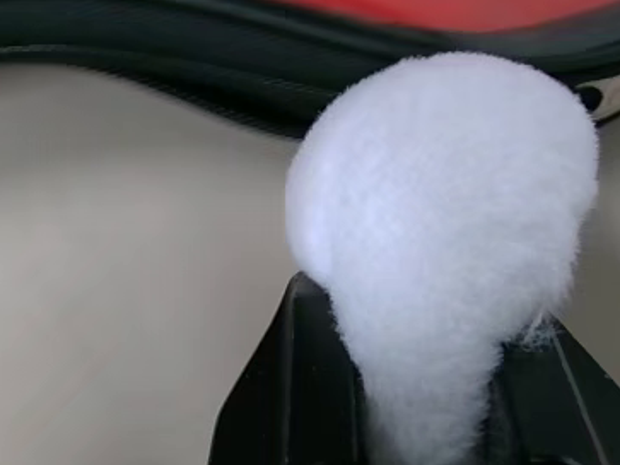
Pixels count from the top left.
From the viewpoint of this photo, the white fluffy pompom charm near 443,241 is 2.6 in away.
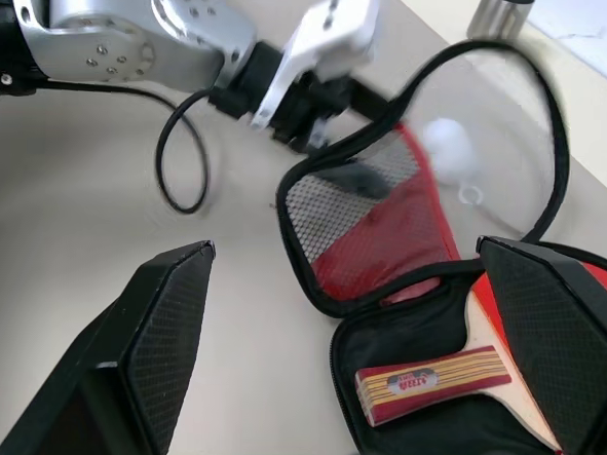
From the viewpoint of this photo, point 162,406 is 2.8 in away.
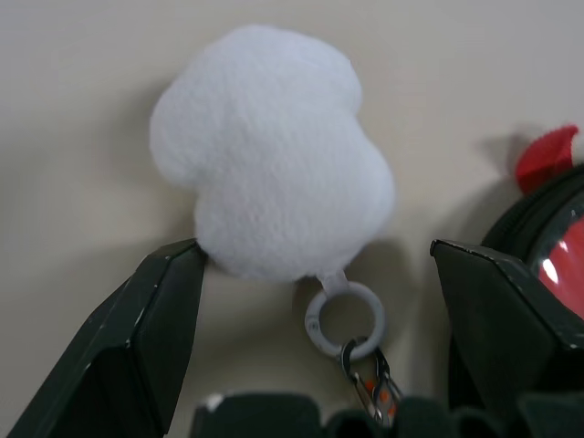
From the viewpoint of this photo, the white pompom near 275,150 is 3.1 in away.
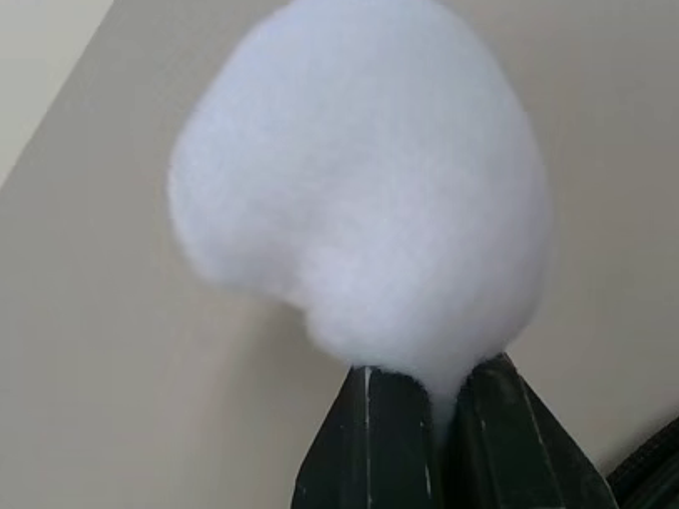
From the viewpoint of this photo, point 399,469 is 2.5 in away.
